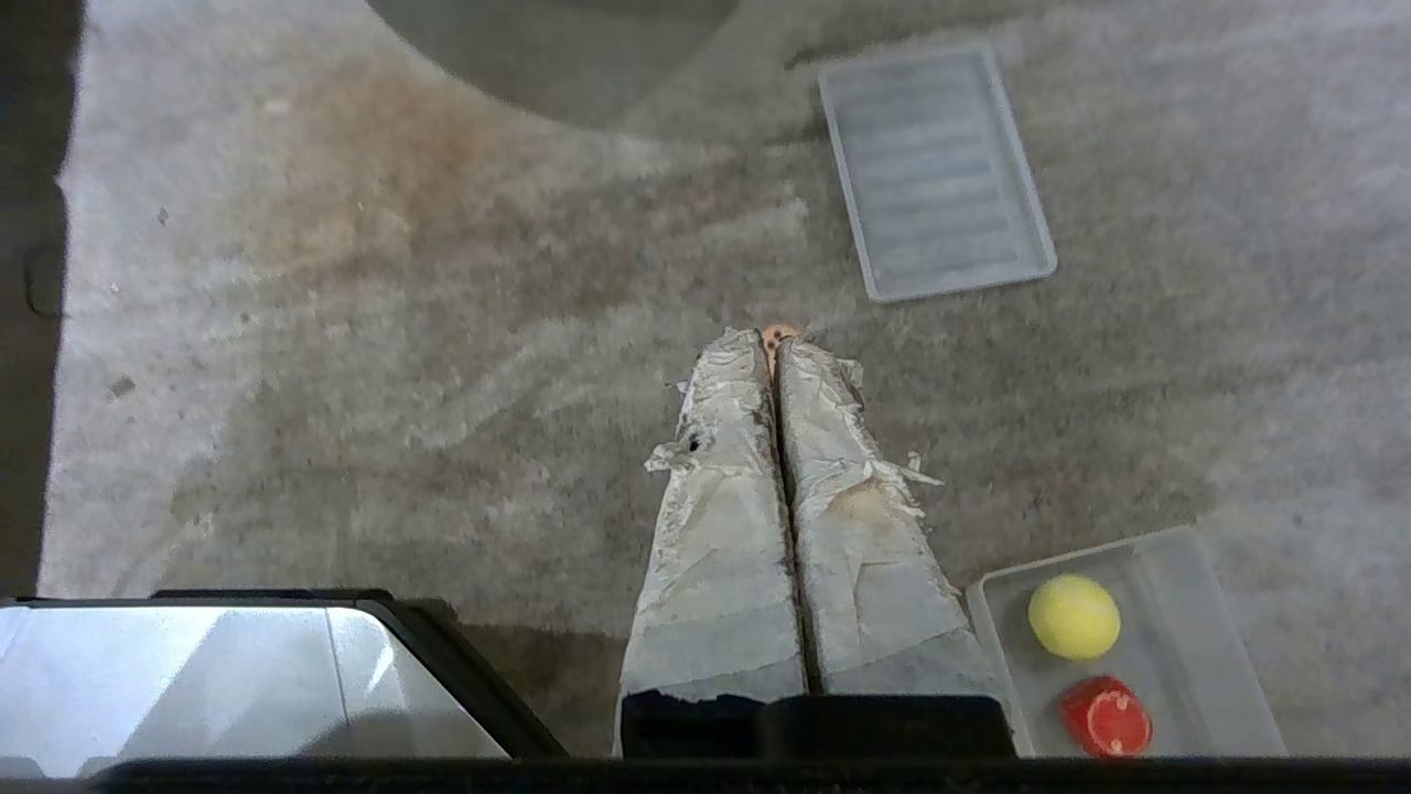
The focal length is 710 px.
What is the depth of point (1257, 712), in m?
0.527
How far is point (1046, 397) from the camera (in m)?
0.647
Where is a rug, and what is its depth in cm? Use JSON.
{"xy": [441, 387], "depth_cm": 68.9}
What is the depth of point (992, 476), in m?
0.632
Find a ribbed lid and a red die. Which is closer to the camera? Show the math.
Ribbed lid: at (935, 171), depth ≈ 71.0 cm
Red die: at (1107, 717), depth ≈ 53.0 cm
Compare the depths: 53.0 < 71.0
Answer: red die
